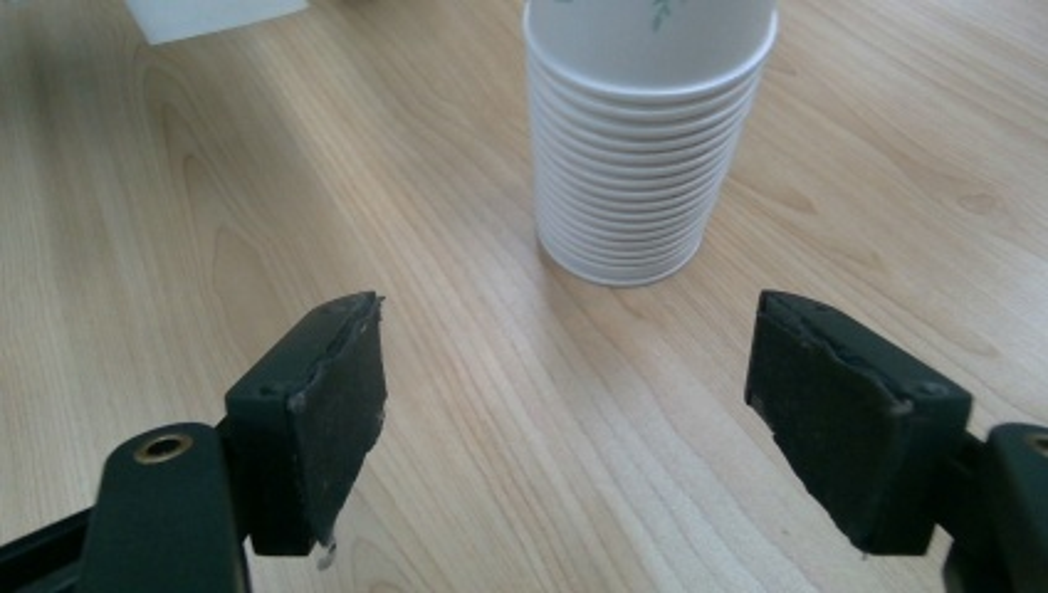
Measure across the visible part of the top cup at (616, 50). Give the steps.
Physical span ≈ 6.4 cm
Edges: (532, 50), (767, 50)
Span in pixels = 767 − 532 = 235 px
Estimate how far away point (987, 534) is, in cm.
6.0
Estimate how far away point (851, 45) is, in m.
0.29
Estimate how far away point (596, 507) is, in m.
0.18
